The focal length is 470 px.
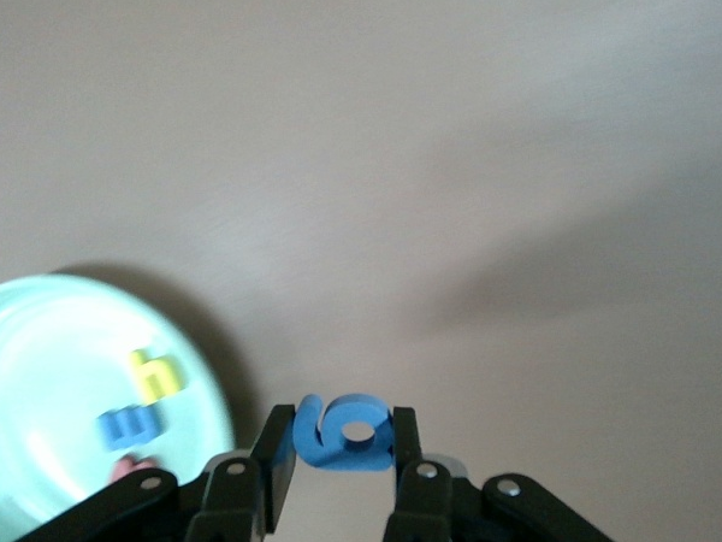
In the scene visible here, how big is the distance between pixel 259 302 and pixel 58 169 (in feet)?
0.478

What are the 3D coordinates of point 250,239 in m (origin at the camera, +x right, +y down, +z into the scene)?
(-0.063, -0.018, 0.271)

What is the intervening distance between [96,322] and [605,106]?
0.314 meters

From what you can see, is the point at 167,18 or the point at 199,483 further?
the point at 167,18

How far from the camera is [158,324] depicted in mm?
257

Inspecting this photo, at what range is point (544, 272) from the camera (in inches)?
9.86

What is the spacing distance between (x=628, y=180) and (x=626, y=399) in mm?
120

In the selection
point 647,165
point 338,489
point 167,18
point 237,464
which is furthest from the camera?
point 338,489

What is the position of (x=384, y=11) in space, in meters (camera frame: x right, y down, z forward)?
(0.012, -0.136, 0.242)

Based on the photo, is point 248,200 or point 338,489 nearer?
point 248,200

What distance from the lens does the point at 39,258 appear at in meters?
0.292

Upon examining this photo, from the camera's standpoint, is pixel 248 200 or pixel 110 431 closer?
pixel 248 200

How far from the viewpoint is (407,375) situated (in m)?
0.270

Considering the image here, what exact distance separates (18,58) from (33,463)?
0.834 ft

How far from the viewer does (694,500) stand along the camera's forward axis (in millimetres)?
258

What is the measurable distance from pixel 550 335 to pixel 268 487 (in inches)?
7.30

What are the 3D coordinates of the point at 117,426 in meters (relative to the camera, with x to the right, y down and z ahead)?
(-0.153, 0.098, 0.294)

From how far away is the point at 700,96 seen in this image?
0.227 metres

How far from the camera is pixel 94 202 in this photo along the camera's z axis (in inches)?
11.08

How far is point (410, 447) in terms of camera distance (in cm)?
13.1

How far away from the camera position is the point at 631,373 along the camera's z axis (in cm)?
25.2

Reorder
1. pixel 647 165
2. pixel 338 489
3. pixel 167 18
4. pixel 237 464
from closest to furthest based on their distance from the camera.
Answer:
pixel 237 464, pixel 647 165, pixel 167 18, pixel 338 489

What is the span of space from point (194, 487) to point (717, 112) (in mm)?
280
